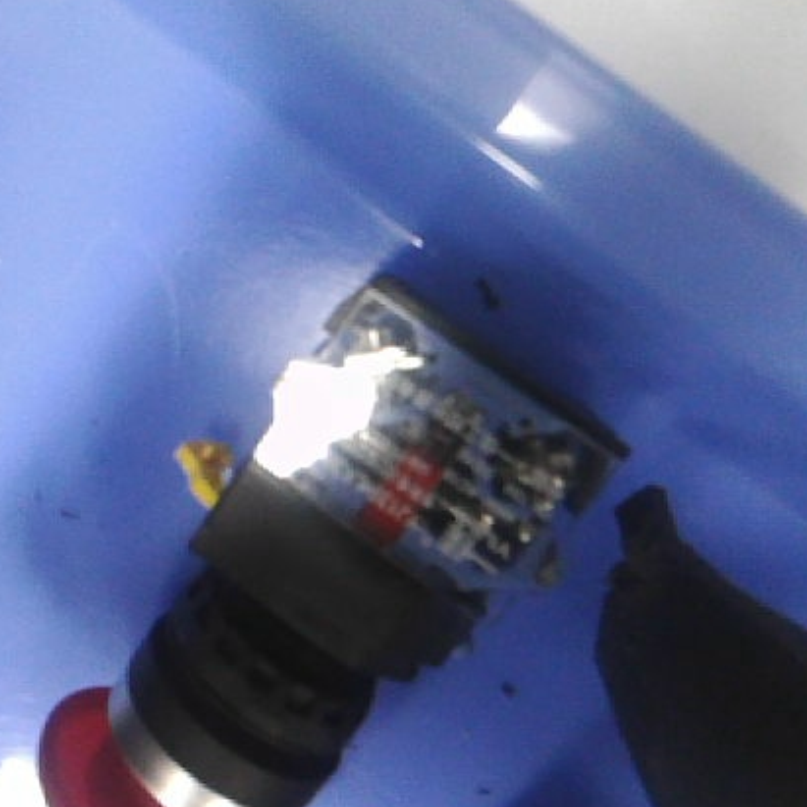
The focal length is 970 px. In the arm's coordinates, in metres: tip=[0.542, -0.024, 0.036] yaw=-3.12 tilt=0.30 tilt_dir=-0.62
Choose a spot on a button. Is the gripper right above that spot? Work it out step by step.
Button: at (328, 603)
Spot straight below the gripper: (266, 681)
Gap right in the picture ~ 0.008 m
Gap up in the picture ~ 0.014 m
Picture right, in the arm's axes = (cos(yaw), sin(yaw)) = (cos(-3.12), sin(-3.12)) = (-1.000, -0.022)
Picture up, in the arm's axes = (-sin(yaw), cos(yaw)) = (0.022, -1.000)
Move = gap right * picture right + gap up * picture up = 0.008 * (-1.000, -0.022) + 0.014 * (0.022, -1.000) = (-0.008, -0.014) m
Goal = tip + move = (0.542, -0.024) + (-0.008, -0.014) = (0.534, -0.038) m
Distance to move = sqrt((-0.008)**2 + (-0.014)**2) = 0.016 m
Lined up (within 0.02 m)? 0.016 < 0.02, so yes
